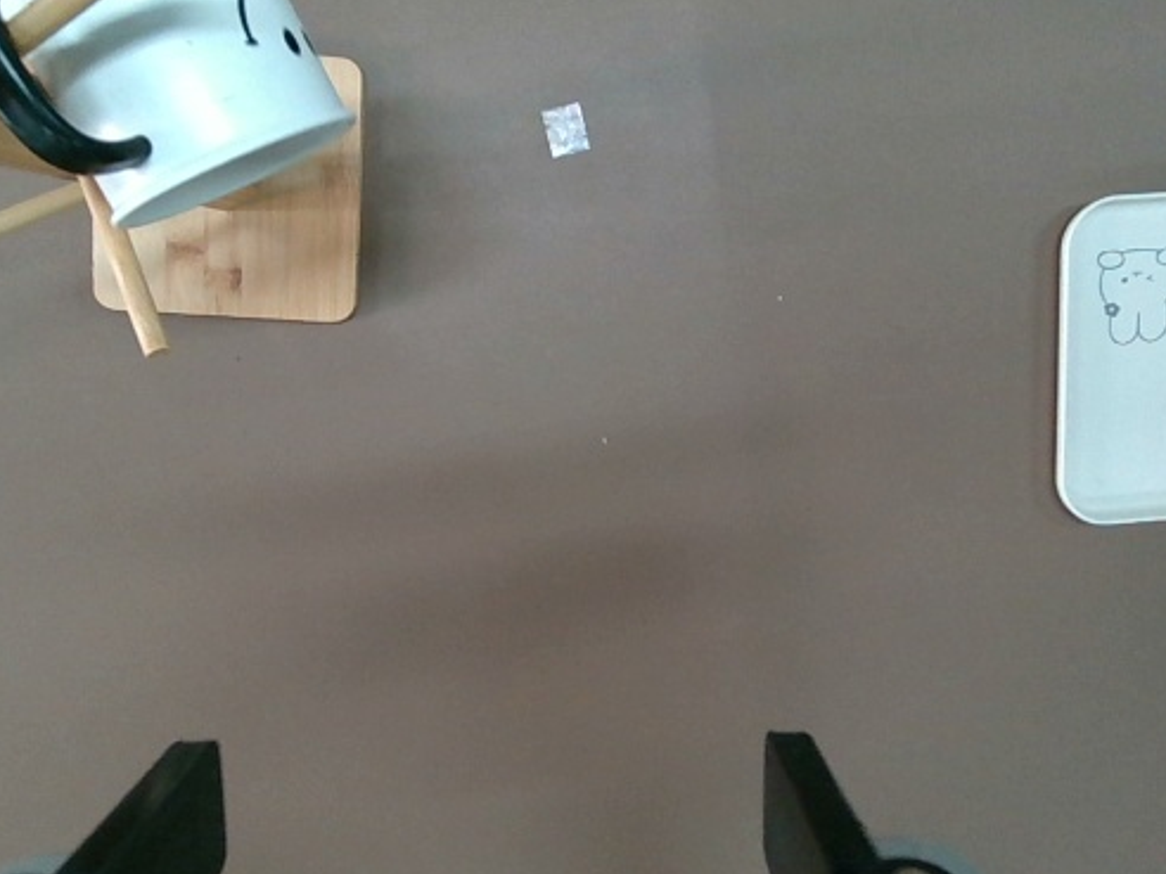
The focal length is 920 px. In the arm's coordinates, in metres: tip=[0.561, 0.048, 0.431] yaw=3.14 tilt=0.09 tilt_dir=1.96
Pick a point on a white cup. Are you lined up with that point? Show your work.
White cup: at (195, 58)
Spot straight below the gripper: (518, 394)
Offset right in the picture ≈ -0.094 m
Offset up in the picture ≈ 0.152 m
Picture right, in the arm's axes = (cos(yaw), sin(yaw)) = (cos(3.14), sin(3.14)) = (-1.000, 0.002)
Picture up, in the arm's axes = (-sin(yaw), cos(yaw)) = (-0.002, -1.000)
Move = offset right · picture right + offset up · picture up = -0.094 · (-1.000, 0.002) + 0.152 · (-0.002, -1.000) = (0.094, -0.152) m
Goal = tip + move = (0.561, 0.048) + (0.094, -0.152) = (0.655, -0.104) m
Length of the move = √(0.094² + (-0.152)²) = 0.179 m
Lined up (within 0.02 m)? 0.179 ≥ 0.02, so no
